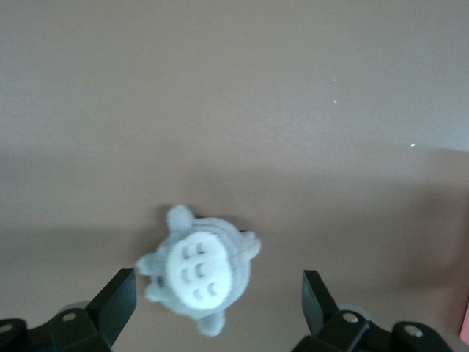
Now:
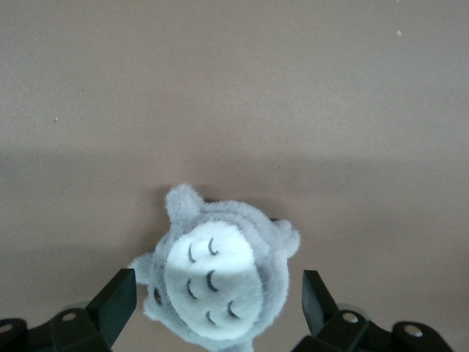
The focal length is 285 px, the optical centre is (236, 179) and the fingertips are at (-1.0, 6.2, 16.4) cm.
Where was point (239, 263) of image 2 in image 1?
[218, 259]
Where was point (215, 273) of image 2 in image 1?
[201, 265]
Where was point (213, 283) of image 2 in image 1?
[200, 271]
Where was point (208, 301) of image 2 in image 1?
[196, 283]
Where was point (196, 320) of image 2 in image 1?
[187, 296]
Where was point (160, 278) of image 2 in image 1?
[162, 269]
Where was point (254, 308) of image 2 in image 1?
[225, 288]
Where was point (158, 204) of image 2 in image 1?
[160, 217]
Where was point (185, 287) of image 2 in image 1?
[180, 274]
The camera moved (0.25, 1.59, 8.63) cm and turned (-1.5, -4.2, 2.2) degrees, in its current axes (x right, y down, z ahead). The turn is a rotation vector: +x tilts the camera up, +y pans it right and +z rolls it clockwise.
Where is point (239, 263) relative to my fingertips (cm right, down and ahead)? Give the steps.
Match in image 1: (218, 259)
Lens distortion: small
Corrected for the turn = (218, 259) rotated by (1.5, 4.2, -2.2) degrees = (242, 251)
Parallax in y = 251 - 263 = -12 px
Pixels from centre = 251 - 179 = 72 px
Depth = (focal length * move down - pixels from centre * move ahead) / parallax = (285 * 1.59 - 72 * 8.63) / (-12) = (453.15 - 621.36) / (-12) = -168.21 / (-12) = 14.0 cm
Right of the camera = (x - centre x) * depth / focal length = (239 - 236) * 14.0 / 285 = 0.1 cm
Down from the camera = (y - centre y) * depth / focal length = (263 - 179) * 14.0 / 285 = 4.1 cm
From the fingertips = (right, down, depth) - fingertips = (0.1, 4.1, 14.0) - (-1.0, 6.2, 16.4) = (1.1, -2.1, -2.4) cm
Between the fingers? no
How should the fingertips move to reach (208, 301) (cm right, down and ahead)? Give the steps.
Match in image 1: (196, 283)
Lens distortion: small
Corrected for the turn = (196, 283) rotated by (1.5, 4.2, -2.2) degrees = (221, 275)
Parallax in y = 275 - 301 = -26 px
Pixels from centre = 275 - 179 = 96 px
Depth = (focal length * move down - pixels from centre * move ahead) / parallax = (285 * 1.59 - 96 * 8.63) / (-26) = (453.15 - 828.48) / (-26) = -375.33 / (-26) = 14.4 cm
Right of the camera = (x - centre x) * depth / focal length = (208 - 236) * 14.4 / 285 = -1.4 cm
Down from the camera = (y - centre y) * depth / focal length = (301 - 179) * 14.4 / 285 = 6.2 cm
From the fingertips = (right, down, depth) - fingertips = (-1.4, 6.2, 14.4) - (-1.0, 6.2, 16.4) = (-0.4, 0.0, -2.0) cm
Between the fingers? yes
